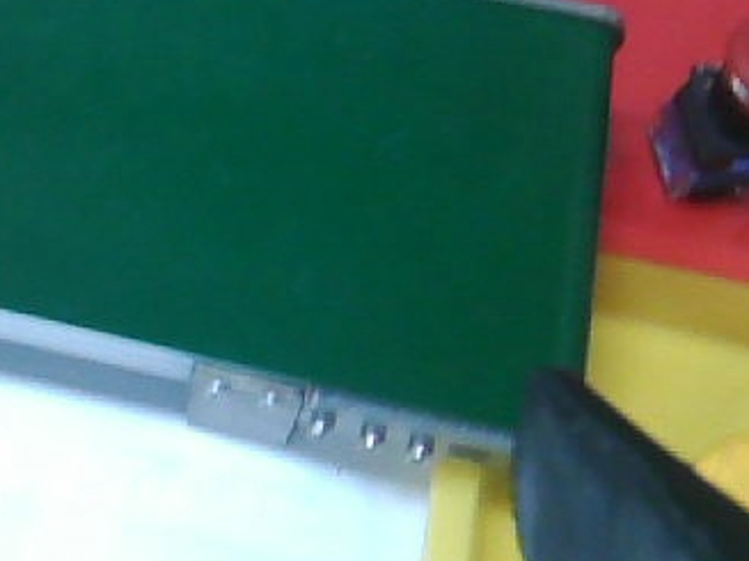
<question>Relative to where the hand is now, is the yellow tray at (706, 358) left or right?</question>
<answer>Going by the photo, right.</answer>
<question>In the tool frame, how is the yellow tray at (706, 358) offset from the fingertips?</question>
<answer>It's 6.5 in to the right, 5.2 in down and 9.9 in forward.</answer>
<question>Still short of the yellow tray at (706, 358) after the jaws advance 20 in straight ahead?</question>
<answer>Nope</answer>
